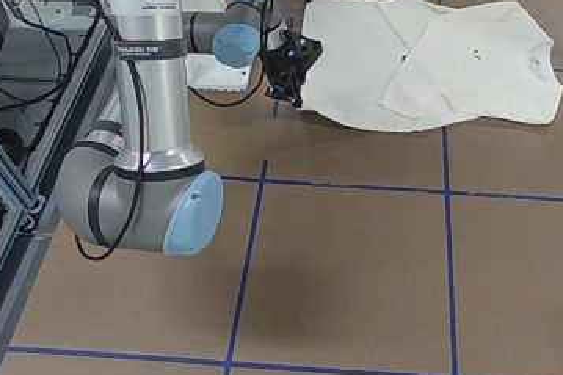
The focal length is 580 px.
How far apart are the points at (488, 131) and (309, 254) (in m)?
0.521
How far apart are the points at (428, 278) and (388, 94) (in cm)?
49.0
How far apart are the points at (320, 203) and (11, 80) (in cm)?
189.2
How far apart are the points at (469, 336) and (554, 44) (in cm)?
86.2
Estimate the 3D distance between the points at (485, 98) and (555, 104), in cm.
17.1
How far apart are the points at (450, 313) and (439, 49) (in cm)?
72.9
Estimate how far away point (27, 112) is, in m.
2.348
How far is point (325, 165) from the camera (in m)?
1.276
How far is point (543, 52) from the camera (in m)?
1.493
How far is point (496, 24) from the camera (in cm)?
155.5
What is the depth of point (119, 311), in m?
1.081
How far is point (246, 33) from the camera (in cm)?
99.0
